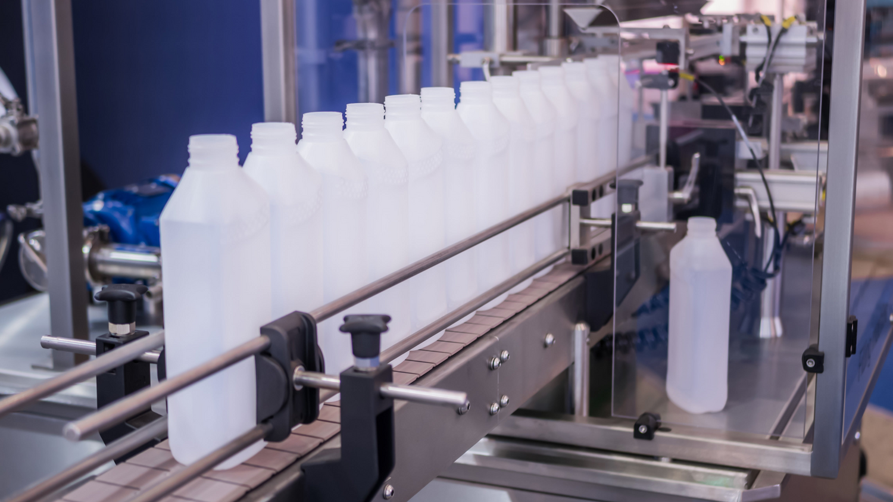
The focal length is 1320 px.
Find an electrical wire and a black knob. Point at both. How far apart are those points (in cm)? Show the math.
Electrical wire: at (752, 153), depth ≈ 161.0 cm
Black knob: at (121, 301), depth ≈ 107.5 cm
Difference across the image ≈ 65.8 cm
Depth difference = 161.0 - 107.5 = 53.5 cm
Total distance = √(difference across the image² + depth difference²) = √(65.8² + 53.5²) = 84.8 cm
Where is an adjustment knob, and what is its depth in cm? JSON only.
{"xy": [365, 337], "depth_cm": 95.7}
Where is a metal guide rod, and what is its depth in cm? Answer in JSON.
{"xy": [430, 262], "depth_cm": 115.5}
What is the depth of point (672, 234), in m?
1.572
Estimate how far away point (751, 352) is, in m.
1.588
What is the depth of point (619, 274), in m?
1.529
